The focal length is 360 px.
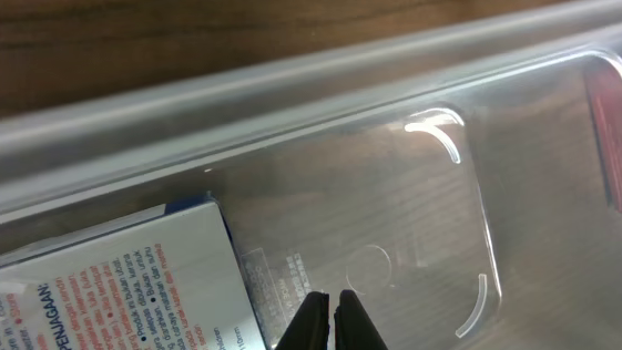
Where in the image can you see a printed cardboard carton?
(133, 287)

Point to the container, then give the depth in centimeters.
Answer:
(298, 99), 13.5 centimeters

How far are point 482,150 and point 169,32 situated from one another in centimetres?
13.7

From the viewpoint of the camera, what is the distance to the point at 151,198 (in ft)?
0.390

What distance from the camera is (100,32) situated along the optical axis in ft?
0.373

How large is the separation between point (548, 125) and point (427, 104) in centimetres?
7.2

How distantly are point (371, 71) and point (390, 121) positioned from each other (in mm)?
21

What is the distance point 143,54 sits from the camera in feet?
0.386

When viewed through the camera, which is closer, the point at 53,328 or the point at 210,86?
the point at 53,328

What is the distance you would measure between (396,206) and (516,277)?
0.264 feet

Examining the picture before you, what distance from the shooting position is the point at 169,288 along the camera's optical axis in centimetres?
9.2

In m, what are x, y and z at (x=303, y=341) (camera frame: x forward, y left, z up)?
(0.066, 0.001, -0.031)

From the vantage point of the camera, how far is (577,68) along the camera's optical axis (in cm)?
18.0

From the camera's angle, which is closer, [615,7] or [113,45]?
[113,45]

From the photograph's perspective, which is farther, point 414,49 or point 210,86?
point 414,49

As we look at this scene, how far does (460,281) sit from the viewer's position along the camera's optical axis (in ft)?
0.530

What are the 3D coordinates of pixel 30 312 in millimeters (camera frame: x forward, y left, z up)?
(83, 64, -32)

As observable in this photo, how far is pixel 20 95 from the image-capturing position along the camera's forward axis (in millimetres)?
107

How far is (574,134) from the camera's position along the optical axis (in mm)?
180
